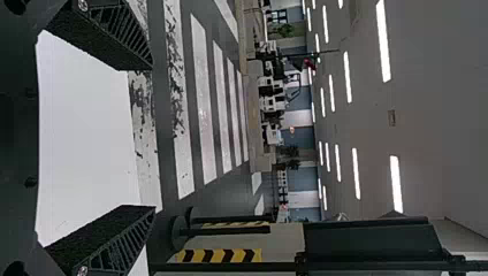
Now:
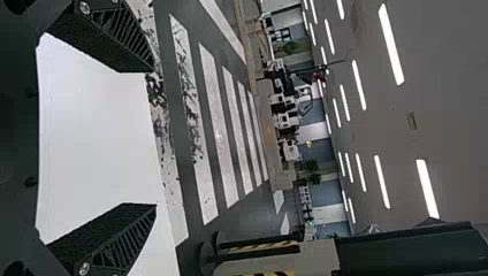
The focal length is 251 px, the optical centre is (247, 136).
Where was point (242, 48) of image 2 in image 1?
[235, 25]
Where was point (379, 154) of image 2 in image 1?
[357, 147]
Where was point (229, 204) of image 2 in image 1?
[206, 181]
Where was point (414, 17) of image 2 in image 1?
[410, 16]
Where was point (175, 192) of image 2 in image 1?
[152, 165]
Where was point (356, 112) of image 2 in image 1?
[341, 103]
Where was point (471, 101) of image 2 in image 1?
[448, 106]
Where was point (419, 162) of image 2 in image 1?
[392, 159]
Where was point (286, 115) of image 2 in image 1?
[272, 99]
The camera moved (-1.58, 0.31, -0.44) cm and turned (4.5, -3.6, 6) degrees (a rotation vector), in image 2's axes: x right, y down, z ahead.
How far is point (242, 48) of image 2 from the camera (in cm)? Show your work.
In image 1: (235, 25)
Lens distortion: small
Without the rotation = (235, 25) rotated by (-4.5, 3.6, -6) degrees = (241, 49)
Disparity in x = 241 - 242 = -1 px, too small to triangulate
Depth by eye ≈ 650.4 cm
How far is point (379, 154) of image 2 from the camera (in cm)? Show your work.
In image 1: (357, 147)
Lens distortion: small
Without the rotation = (357, 147) rotated by (-4.5, 3.6, -6) degrees = (379, 155)
Disparity in y = 155 - 154 = 1 px, too small to triangulate
Depth by eye ≈ 571.2 cm
